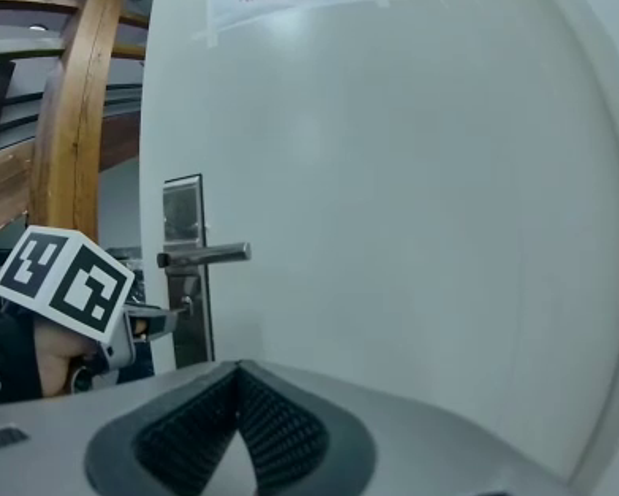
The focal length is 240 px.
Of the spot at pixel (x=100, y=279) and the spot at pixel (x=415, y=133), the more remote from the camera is the spot at pixel (x=415, y=133).
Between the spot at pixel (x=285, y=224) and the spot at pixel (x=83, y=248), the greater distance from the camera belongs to the spot at pixel (x=285, y=224).
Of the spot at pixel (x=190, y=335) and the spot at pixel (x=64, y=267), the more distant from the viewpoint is the spot at pixel (x=190, y=335).
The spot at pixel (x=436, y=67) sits 29.6 cm from the camera.
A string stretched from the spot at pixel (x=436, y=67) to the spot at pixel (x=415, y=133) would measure 11.9 cm.
